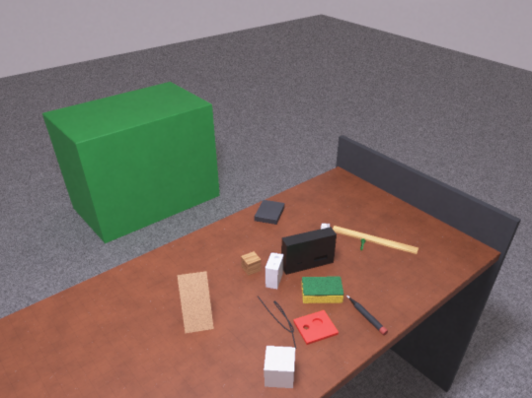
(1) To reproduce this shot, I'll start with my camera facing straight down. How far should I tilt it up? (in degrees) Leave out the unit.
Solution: 57
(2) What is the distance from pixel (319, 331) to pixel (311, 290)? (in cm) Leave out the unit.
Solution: 11.8
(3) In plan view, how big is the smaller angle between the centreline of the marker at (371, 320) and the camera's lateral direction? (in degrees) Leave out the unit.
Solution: 59
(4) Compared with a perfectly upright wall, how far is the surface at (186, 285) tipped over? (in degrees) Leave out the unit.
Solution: 28
